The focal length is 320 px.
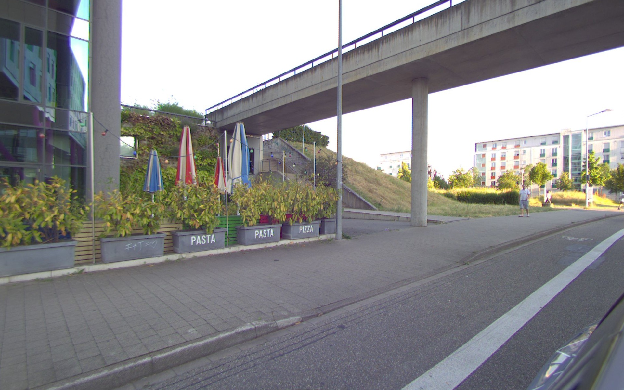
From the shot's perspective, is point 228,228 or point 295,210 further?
point 295,210

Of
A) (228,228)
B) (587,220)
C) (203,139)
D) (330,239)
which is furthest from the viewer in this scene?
(203,139)

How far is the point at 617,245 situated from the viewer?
8.76 m

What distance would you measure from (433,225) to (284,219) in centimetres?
676

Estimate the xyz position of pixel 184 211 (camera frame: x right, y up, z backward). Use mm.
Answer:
(-2482, -385, -6488)

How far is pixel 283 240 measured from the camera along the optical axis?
8.01 meters

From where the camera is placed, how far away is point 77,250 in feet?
18.4

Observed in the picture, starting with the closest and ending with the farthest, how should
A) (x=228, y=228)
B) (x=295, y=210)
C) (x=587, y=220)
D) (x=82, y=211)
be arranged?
(x=82, y=211) → (x=228, y=228) → (x=295, y=210) → (x=587, y=220)

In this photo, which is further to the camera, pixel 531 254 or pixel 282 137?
pixel 282 137

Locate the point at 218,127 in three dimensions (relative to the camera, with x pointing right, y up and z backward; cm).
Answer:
(-603, 410, -2168)

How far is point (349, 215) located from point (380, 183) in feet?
35.5

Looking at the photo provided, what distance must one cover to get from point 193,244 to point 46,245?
7.56 ft

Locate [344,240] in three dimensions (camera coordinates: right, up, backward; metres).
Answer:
(0.95, -1.25, -8.46)

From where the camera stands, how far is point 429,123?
496 inches

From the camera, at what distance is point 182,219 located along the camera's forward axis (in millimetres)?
6783

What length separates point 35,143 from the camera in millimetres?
14242

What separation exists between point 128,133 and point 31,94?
21.0 ft

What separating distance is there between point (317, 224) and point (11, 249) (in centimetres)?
605

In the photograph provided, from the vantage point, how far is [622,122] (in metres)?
77.3

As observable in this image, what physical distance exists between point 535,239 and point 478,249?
3.82 m

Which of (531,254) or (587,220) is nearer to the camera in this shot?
(531,254)

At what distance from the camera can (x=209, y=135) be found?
69.8ft

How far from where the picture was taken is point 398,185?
2921 cm
